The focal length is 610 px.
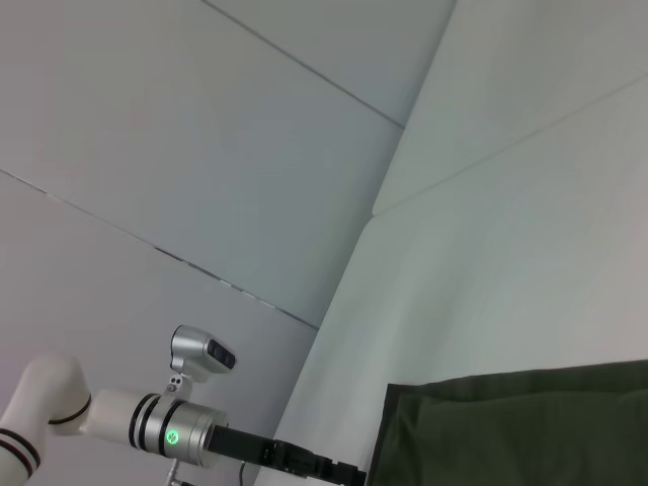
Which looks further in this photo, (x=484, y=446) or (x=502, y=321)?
(x=502, y=321)

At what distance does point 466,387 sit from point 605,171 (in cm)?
21.2

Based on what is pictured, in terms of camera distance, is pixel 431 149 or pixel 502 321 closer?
pixel 502 321

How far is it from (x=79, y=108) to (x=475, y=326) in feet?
2.380

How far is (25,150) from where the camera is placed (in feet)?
3.102

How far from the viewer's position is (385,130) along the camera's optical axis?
3.751ft

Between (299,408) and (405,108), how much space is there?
0.592 metres

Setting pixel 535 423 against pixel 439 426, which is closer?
pixel 535 423

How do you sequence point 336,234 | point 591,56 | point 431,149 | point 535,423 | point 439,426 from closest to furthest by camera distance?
point 535,423 < point 439,426 < point 591,56 < point 431,149 < point 336,234

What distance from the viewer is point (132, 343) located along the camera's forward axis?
971 mm

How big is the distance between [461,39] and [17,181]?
2.487 ft

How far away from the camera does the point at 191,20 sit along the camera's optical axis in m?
1.041

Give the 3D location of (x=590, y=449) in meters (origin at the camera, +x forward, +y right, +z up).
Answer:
(0.371, 0.156, -0.122)

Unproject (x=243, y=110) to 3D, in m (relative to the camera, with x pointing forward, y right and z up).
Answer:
(1.060, -0.149, 0.233)

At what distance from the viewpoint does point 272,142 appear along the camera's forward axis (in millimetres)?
1073

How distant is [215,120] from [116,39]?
197 millimetres

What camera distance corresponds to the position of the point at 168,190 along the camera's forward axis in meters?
1.009

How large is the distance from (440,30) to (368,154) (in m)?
0.301

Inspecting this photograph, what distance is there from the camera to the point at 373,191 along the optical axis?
1125mm

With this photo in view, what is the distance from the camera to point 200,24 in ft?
3.430

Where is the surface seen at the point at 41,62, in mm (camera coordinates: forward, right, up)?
(961, -448, 285)

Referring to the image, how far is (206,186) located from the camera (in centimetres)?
102.9

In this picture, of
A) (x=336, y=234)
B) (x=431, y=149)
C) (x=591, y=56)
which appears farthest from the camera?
(x=336, y=234)
